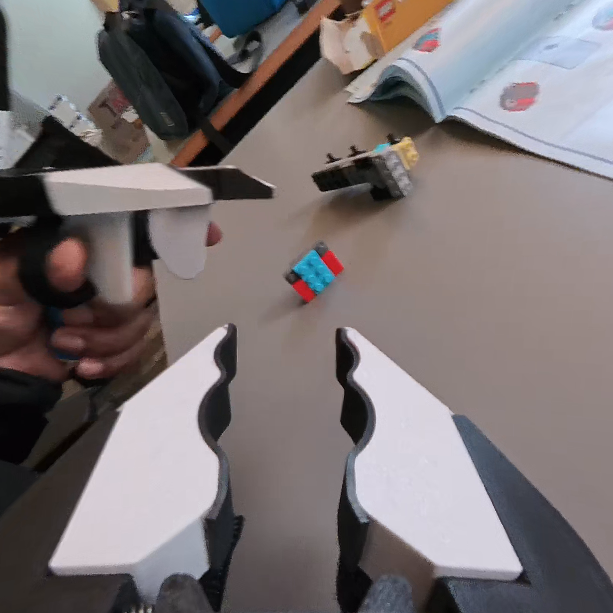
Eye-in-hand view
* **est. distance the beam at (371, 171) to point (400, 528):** 246 millimetres.
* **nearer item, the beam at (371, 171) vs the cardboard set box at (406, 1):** The beam.
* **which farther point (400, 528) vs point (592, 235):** Point (592, 235).
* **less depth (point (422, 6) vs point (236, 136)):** Point (422, 6).
